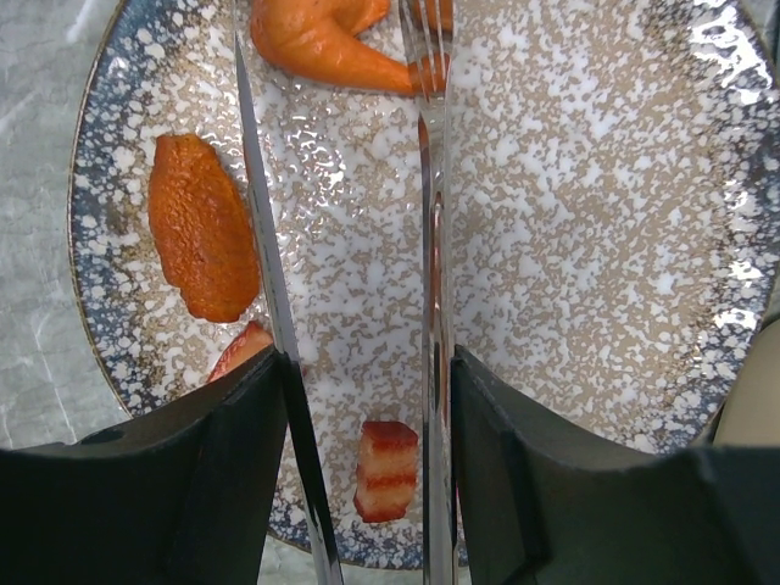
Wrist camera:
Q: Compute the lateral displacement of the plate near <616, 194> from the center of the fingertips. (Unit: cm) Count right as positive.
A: +9.9
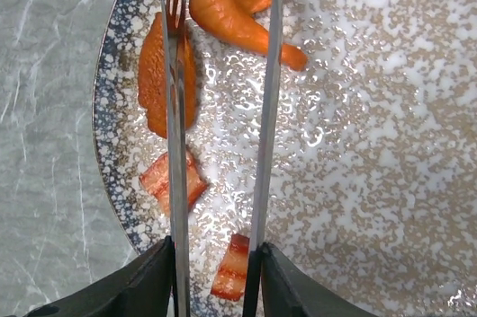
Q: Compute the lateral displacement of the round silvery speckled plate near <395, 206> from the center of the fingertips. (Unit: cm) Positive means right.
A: +9.2
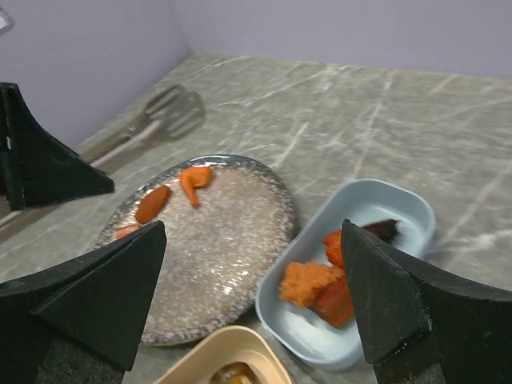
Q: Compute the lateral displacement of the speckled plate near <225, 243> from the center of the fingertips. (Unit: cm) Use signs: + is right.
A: -4.0
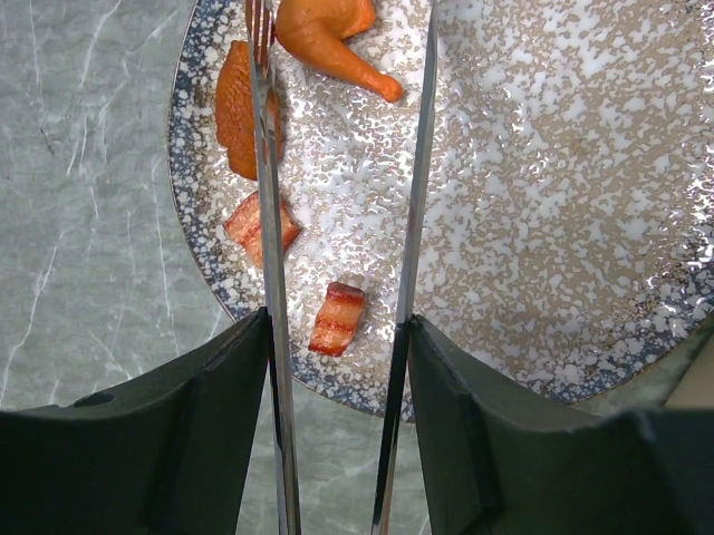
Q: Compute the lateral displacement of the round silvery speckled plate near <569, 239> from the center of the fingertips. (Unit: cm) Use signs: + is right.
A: +10.3
